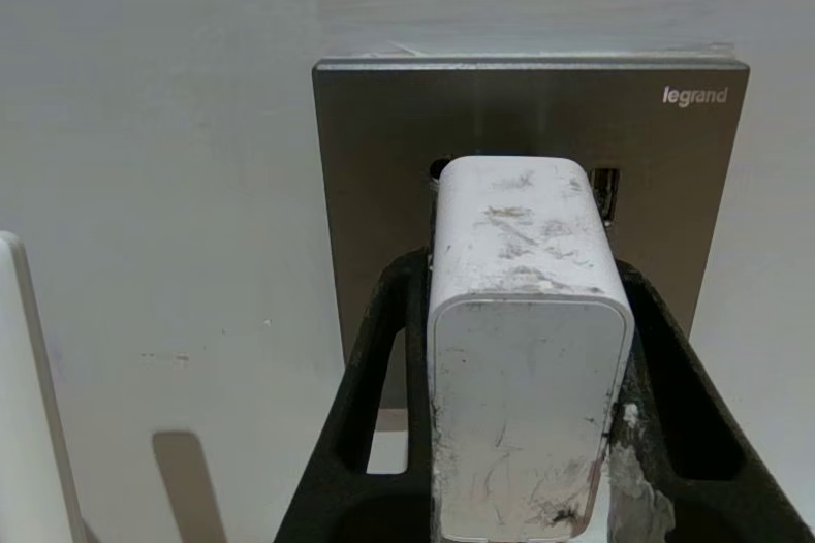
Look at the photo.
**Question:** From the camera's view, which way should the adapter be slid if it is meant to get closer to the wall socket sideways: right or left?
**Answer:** Right

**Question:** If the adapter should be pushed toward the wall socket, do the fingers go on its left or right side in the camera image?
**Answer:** Left

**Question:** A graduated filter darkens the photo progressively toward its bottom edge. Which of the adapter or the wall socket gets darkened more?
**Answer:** The adapter

